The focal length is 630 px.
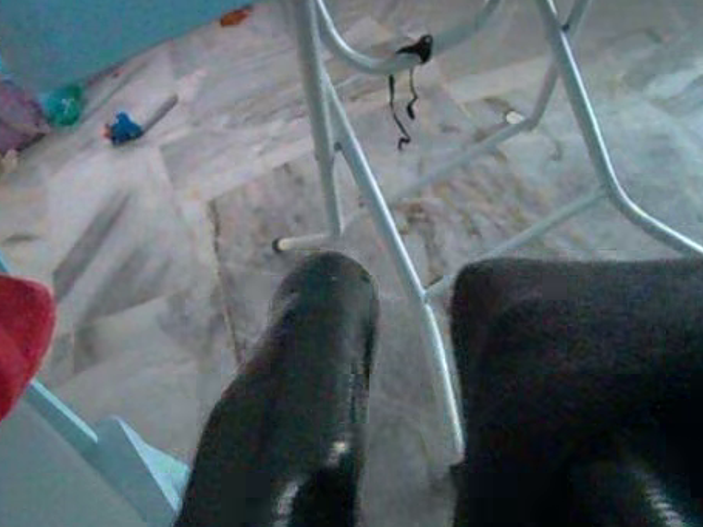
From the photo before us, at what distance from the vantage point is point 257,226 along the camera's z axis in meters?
1.261

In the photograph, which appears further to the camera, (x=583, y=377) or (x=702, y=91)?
(x=702, y=91)

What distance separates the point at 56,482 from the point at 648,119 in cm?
113.0

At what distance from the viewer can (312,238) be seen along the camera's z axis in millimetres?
1150

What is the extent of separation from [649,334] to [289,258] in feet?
3.678

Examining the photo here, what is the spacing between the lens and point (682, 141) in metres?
1.091

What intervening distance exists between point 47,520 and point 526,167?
97.7cm

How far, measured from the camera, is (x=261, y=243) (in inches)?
48.07

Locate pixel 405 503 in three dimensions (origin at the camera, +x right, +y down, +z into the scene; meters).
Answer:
(0.070, 0.306, 0.809)

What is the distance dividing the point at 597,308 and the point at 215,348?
3.432ft

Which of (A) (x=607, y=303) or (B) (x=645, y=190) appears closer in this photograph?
(A) (x=607, y=303)

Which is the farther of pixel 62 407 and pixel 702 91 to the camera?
pixel 702 91

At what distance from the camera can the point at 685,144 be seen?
1083 millimetres

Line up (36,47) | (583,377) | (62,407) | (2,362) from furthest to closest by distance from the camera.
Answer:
(62,407) → (2,362) → (36,47) → (583,377)

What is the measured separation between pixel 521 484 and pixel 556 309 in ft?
0.061

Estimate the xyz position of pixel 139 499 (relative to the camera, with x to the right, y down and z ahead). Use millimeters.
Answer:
(-197, 220, 596)

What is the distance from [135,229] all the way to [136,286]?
18.4cm

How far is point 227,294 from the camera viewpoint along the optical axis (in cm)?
115.3

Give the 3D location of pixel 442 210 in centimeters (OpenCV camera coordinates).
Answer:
(16.6, -9.6, 113.5)

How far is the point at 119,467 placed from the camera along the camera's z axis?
62.9 cm

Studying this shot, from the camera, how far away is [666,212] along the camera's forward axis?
0.993 m

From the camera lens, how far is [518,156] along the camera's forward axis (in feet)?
3.868

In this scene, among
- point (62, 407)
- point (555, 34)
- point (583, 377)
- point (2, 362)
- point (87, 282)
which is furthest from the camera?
point (87, 282)
